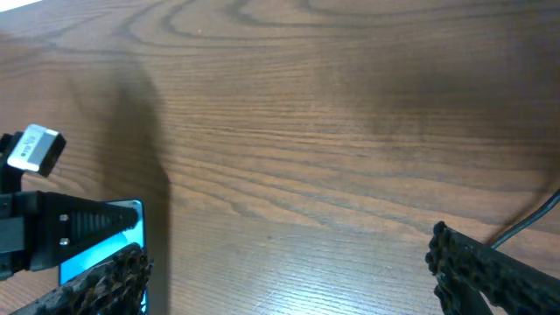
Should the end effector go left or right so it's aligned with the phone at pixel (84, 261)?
Left
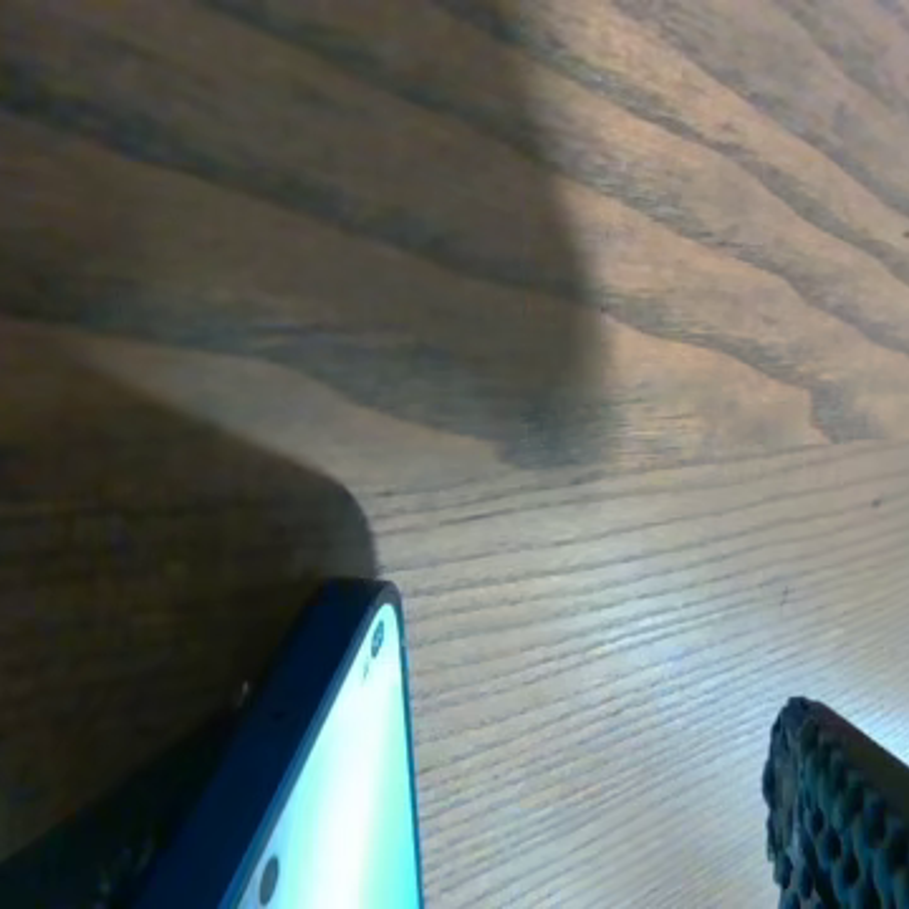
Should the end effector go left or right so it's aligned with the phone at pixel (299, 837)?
Left
